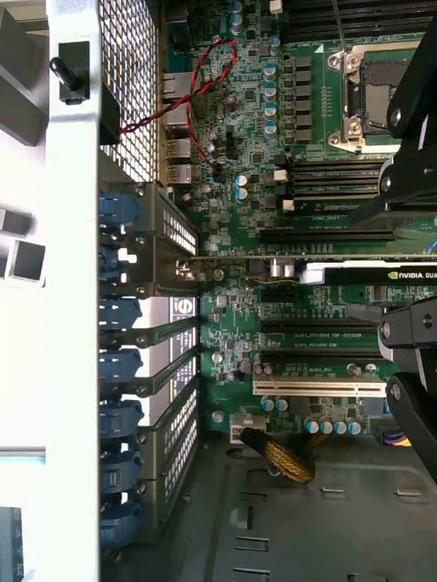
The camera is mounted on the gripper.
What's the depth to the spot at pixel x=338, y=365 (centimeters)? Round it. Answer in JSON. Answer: {"answer_cm": 24}
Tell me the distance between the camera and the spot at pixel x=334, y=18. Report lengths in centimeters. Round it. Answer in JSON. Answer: {"answer_cm": 25}
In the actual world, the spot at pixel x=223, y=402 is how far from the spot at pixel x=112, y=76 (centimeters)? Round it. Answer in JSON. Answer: {"answer_cm": 20}
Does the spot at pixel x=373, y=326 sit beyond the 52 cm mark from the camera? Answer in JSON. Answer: {"answer": false}
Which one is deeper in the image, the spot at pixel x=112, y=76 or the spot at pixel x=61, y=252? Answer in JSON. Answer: {"answer": "spot at pixel x=112, y=76"}
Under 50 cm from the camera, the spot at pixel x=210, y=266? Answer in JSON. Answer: {"answer": true}
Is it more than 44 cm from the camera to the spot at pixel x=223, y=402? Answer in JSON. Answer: {"answer": false}
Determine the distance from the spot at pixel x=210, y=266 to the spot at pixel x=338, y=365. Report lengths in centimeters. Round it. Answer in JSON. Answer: {"answer_cm": 11}
